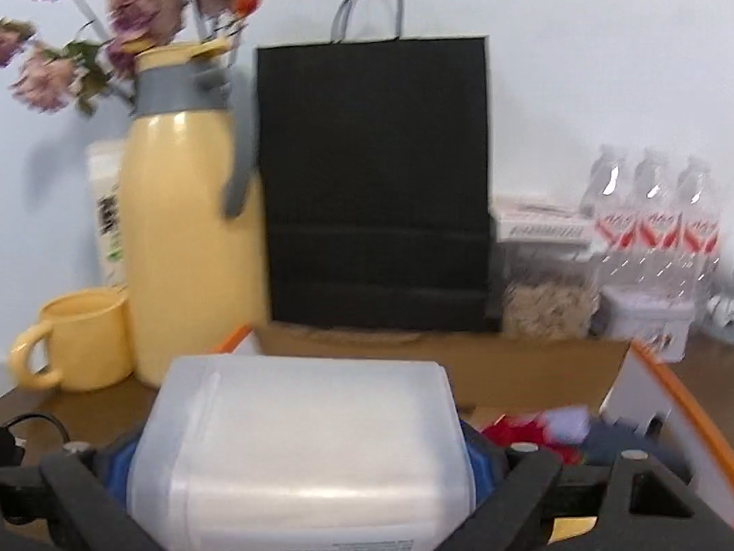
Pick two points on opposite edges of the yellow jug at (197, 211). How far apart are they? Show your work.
True size ≈ 12.8 cm
Edge pixels: (121, 218), (262, 206)
Apparent size = sqrt((262 - 121)^2 + (218 - 206)^2) = 142 px
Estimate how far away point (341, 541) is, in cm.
9.3
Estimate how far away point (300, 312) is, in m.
0.568
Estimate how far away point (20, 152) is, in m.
0.741
